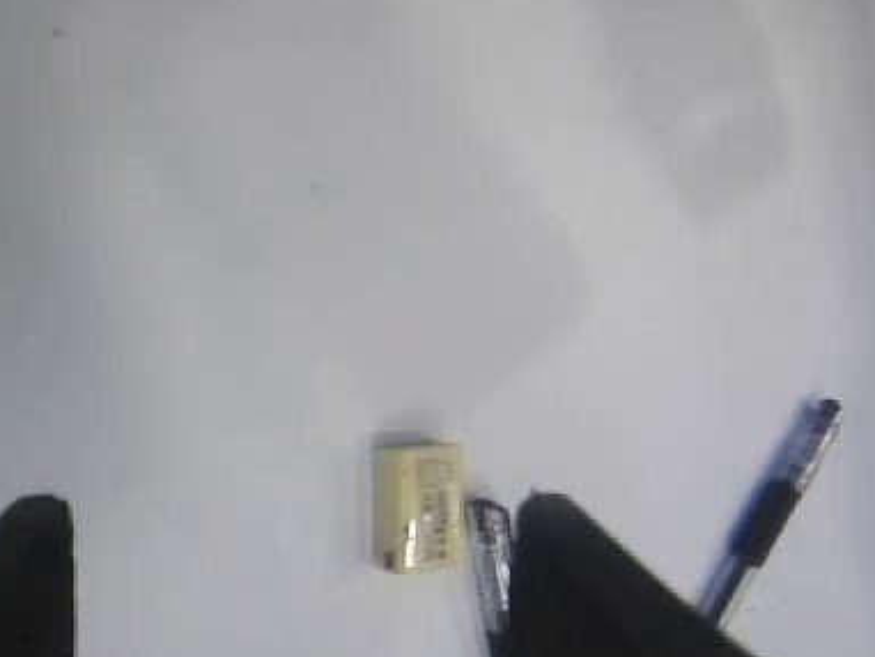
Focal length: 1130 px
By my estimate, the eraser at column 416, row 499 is 29.6 centimeters from the camera.
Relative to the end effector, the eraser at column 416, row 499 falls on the right.
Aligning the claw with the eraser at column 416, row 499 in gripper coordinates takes 3.4 centimeters to the right and 8.7 centimeters down.
